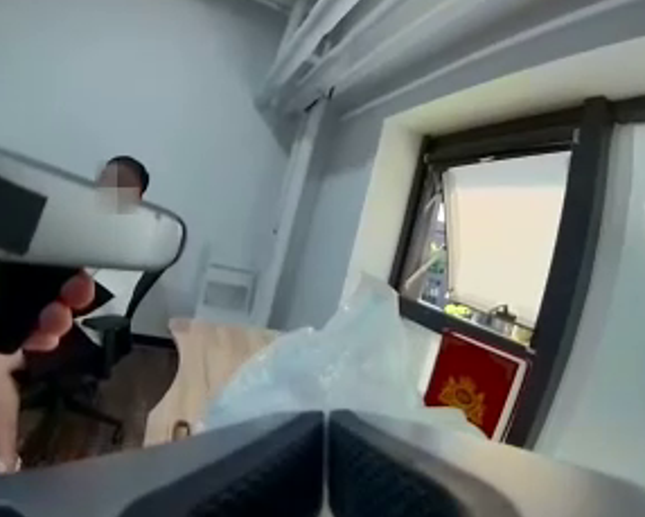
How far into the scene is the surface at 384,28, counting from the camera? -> about 1139 millimeters
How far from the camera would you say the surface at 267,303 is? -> about 2182 millimeters
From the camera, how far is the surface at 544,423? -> about 946 millimeters
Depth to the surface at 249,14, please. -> about 2210 millimeters
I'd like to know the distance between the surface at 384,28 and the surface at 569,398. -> about 1455 millimeters
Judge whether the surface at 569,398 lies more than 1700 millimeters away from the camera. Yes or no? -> no
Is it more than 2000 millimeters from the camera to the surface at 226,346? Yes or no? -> no
